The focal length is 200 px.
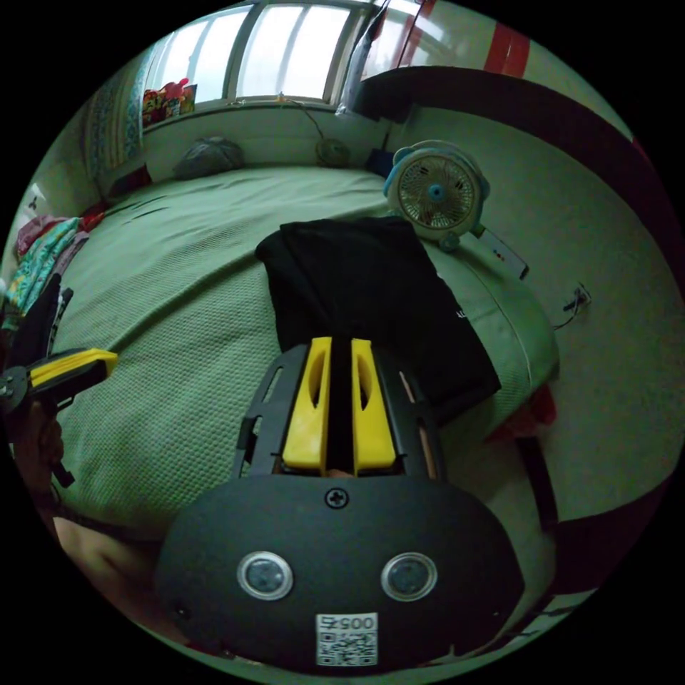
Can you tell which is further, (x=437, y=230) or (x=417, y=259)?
(x=437, y=230)

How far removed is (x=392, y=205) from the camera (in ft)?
1.836

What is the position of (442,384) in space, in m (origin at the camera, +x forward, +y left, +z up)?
(0.249, -0.133, -0.049)

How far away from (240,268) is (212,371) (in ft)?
0.720

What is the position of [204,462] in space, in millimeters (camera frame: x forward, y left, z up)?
(190, 177, -144)

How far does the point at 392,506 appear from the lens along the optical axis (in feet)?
0.142

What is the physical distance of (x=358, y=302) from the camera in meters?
0.271

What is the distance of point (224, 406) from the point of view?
234 millimetres

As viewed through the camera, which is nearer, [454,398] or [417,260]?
[454,398]

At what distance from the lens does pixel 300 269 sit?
29.6 centimetres

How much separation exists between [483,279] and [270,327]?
25.86 inches

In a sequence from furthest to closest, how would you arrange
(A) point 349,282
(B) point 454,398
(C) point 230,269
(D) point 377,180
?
1. (D) point 377,180
2. (C) point 230,269
3. (A) point 349,282
4. (B) point 454,398

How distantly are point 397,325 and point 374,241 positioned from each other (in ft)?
0.630

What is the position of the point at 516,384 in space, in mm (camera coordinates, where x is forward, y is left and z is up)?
(379, -424, -92)

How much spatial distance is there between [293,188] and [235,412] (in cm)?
93.7

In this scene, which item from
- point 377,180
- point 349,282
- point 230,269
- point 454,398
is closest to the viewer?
point 454,398

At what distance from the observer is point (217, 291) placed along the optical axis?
328 mm

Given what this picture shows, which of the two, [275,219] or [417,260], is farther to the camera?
[275,219]

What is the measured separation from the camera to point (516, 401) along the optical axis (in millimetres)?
374

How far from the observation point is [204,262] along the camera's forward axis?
369mm

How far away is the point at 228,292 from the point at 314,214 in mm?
404

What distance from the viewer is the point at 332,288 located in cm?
27.9

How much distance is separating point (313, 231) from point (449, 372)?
0.329 metres
